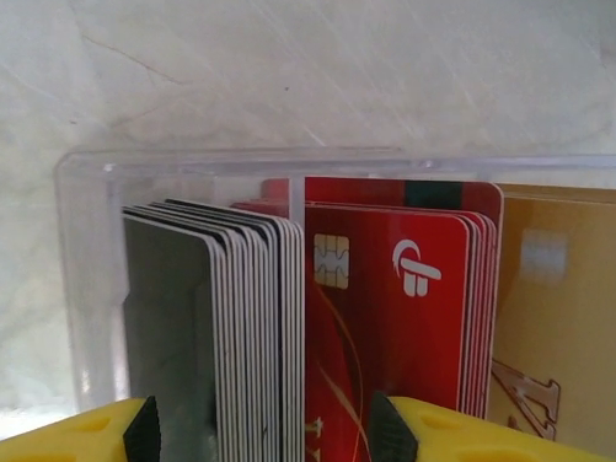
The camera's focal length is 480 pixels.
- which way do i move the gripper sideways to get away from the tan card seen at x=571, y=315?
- left
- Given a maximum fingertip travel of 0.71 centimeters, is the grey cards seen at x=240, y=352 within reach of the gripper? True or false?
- false
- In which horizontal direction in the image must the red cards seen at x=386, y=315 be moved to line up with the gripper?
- left
